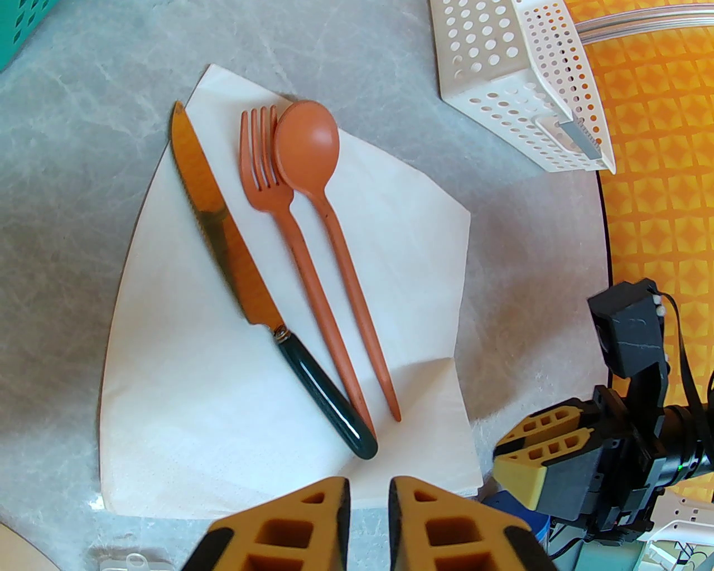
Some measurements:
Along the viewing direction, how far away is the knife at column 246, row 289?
It's roughly 15.0 centimeters from the lens.

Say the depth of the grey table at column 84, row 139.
The depth is 10.7 centimeters.

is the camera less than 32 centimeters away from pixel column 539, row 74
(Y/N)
Y.

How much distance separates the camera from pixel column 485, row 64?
It's roughly 20.2 centimeters from the lens.

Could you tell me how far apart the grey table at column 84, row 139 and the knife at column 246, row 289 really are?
About 9.9 centimeters apart.

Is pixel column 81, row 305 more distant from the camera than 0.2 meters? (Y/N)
N.

